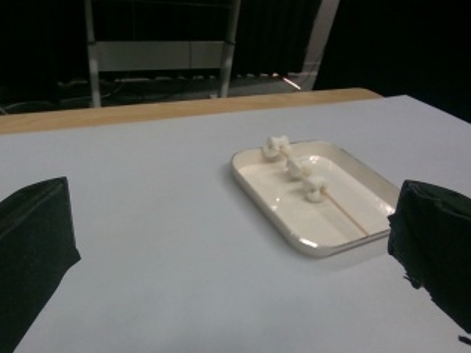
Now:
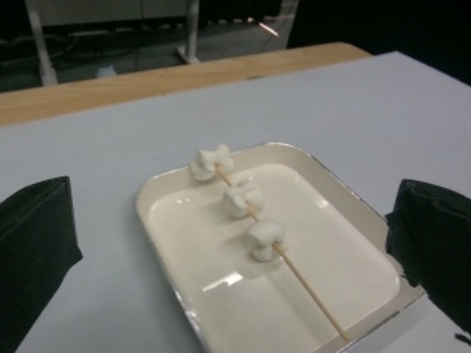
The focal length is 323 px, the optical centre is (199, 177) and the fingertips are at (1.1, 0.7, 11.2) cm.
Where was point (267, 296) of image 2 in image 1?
[318, 219]
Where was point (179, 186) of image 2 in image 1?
[254, 160]
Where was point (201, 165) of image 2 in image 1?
[270, 147]
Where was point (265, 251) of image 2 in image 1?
[315, 194]
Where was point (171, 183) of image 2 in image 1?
[250, 157]
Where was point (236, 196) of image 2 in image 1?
[296, 162]
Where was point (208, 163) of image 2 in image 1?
[276, 145]
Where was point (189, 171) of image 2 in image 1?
[261, 151]
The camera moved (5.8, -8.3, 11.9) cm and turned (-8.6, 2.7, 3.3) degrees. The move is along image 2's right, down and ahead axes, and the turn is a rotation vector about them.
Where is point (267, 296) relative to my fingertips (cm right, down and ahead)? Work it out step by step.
Match in image 1: (318, 219)
Lens distortion: small
Without the rotation = (318, 219) rotated by (8.6, -2.7, -3.3) degrees = (301, 164)
Parallax in y = 164 - 296 = -132 px
Pixels from centre = 164 - 177 = -13 px
Depth = (focal length * move down - pixels from centre * move ahead) / parallax = (323 * (-8.3) - (-13) * 11.9) / (-132) = (-2680.9 - (-154.7)) / (-132) = -2526.2 / (-132) = 19.1 cm
Right of the camera = (x - centre x) * depth / focal length = (267 - 199) * 19.1 / 323 = 4.0 cm
Down from the camera = (y - centre y) * depth / focal length = (296 - 177) * 19.1 / 323 = 7.0 cm
From the fingertips = (right, down, depth) - fingertips = (4.0, 7.0, 19.1) - (1.1, 0.7, 11.2) = (2.9, 6.3, 7.9) cm
Between the fingers? no
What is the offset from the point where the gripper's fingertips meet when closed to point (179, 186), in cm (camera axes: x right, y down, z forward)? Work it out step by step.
Match in image 1: (254, 160)
Lens distortion: small
Without the rotation = (254, 160) rotated by (8.6, -2.7, -3.3) degrees = (237, 108)
Parallax in y = 108 - 186 = -78 px
Pixels from centre = 108 - 177 = -69 px
Depth = (focal length * move down - pixels from centre * move ahead) / parallax = (323 * (-8.3) - (-69) * 11.9) / (-78) = (-2680.9 - (-821.1)) / (-78) = -1859.8 / (-78) = 23.8 cm
Right of the camera = (x - centre x) * depth / focal length = (179 - 199) * 23.8 / 323 = -1.5 cm
Down from the camera = (y - centre y) * depth / focal length = (186 - 177) * 23.8 / 323 = 0.7 cm
From the fingertips = (right, down, depth) - fingertips = (-1.5, 0.7, 23.8) - (1.1, 0.7, 11.2) = (-2.6, 0.0, 12.6) cm
Between the fingers? no
